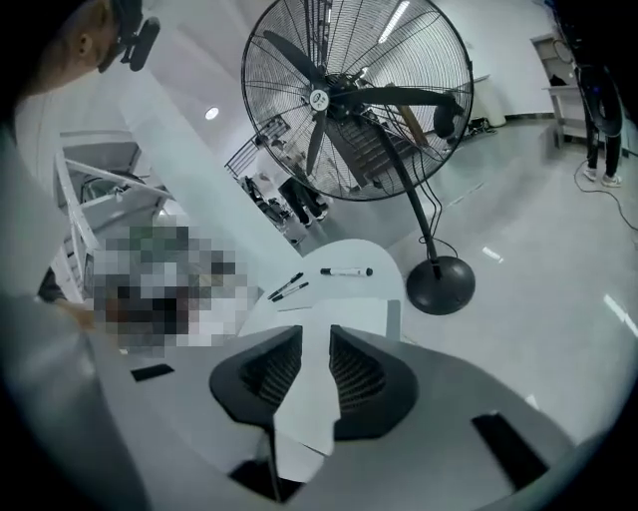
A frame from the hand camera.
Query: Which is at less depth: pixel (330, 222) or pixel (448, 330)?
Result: pixel (448, 330)
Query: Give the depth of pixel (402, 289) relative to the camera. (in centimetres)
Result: 20.5cm
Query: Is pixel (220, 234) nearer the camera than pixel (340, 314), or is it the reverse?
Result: pixel (340, 314)
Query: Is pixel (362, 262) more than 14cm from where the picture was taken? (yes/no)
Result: yes
